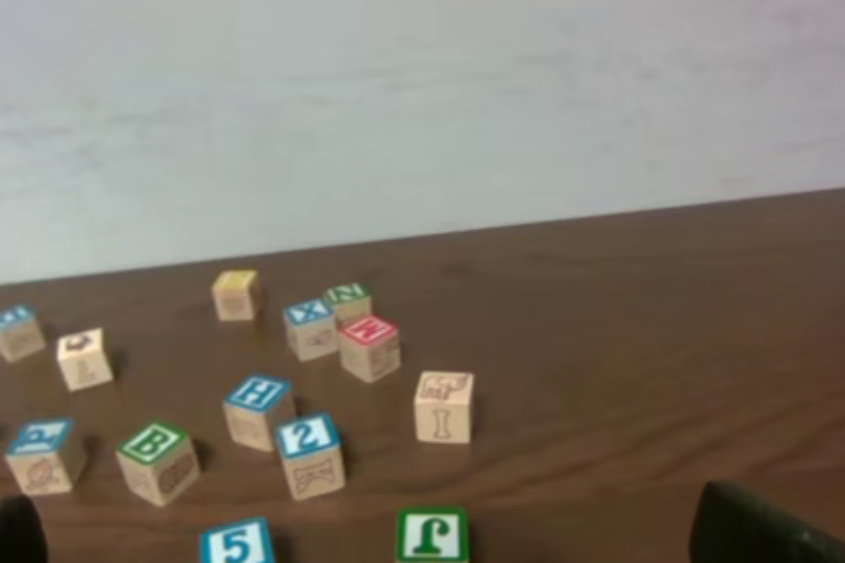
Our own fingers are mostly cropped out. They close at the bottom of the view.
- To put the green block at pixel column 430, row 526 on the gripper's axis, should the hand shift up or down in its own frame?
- In the gripper's own frame, pointing straight at the green block at pixel column 430, row 526 requires the gripper to move down.
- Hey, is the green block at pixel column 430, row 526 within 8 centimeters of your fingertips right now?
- No
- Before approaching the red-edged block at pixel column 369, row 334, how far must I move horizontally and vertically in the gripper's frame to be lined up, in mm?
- It's 6 millimeters to the right and 113 millimeters down in the gripper's frame.
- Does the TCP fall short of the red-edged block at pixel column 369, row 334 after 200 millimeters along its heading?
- Yes
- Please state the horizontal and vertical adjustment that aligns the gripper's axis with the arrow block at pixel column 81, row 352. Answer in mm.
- The alignment correction needed for the arrow block at pixel column 81, row 352 in the gripper frame is 193 millimeters to the left and 132 millimeters down.
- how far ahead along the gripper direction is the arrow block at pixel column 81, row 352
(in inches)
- About 12.5 inches.
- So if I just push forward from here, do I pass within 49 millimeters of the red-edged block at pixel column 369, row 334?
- No
